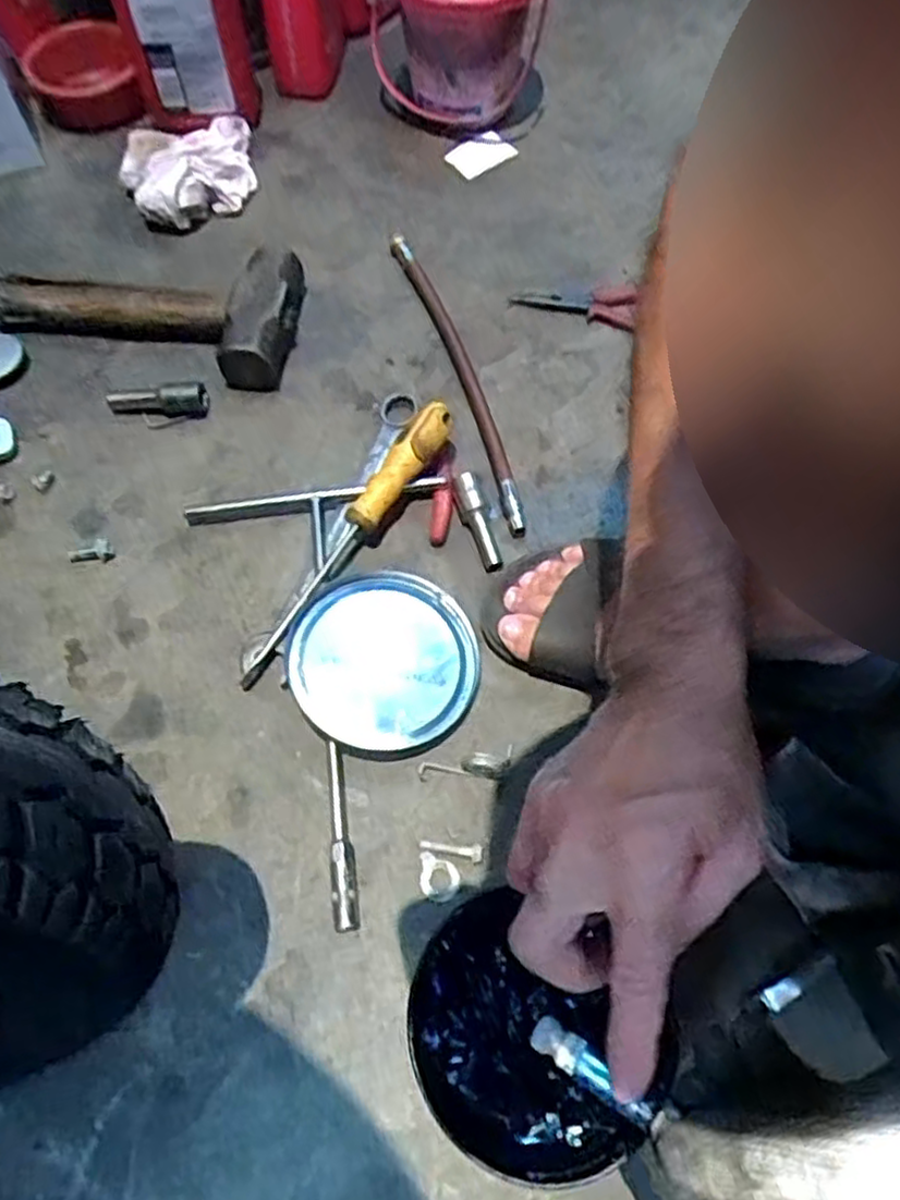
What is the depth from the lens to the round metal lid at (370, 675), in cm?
53.1
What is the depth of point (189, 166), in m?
0.72
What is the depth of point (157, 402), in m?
0.62
